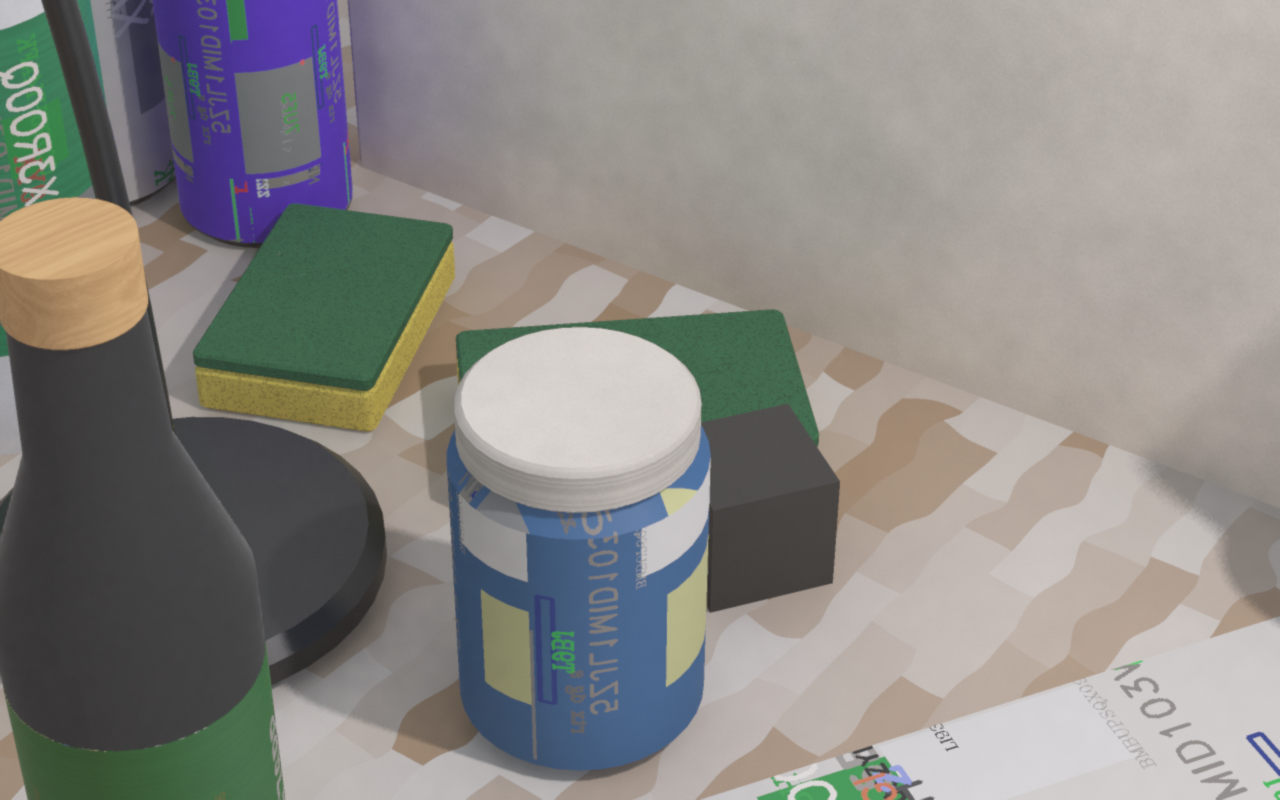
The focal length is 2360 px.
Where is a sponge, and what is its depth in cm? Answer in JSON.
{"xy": [326, 317], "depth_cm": 81.2}
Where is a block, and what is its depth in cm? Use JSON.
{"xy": [767, 509], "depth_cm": 71.1}
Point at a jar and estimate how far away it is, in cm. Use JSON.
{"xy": [579, 547], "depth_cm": 61.7}
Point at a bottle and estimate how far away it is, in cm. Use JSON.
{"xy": [117, 544], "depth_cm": 50.0}
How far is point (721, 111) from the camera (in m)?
0.816
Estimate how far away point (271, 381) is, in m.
0.795
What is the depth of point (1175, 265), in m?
0.744
